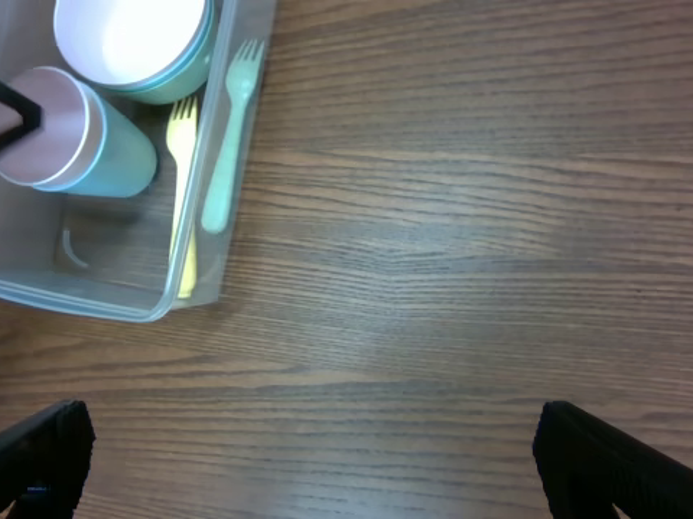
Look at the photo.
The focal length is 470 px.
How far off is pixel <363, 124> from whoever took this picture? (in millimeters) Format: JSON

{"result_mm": 356}

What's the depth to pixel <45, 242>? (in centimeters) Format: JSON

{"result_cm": 36.5}

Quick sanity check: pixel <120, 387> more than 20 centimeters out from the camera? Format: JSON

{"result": true}

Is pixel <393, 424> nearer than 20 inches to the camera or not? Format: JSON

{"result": true}

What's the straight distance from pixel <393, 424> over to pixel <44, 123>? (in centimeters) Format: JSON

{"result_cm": 30.4}

